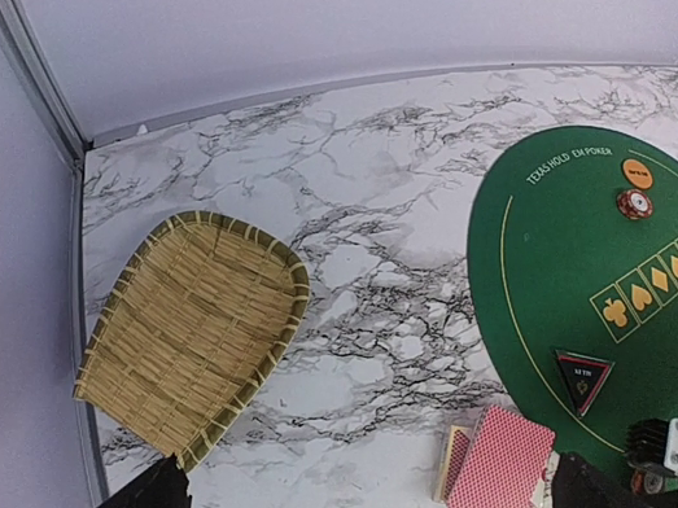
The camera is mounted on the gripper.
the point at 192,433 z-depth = 31.1cm
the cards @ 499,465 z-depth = 29.4cm
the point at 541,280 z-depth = 41.0cm
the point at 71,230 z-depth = 44.0cm
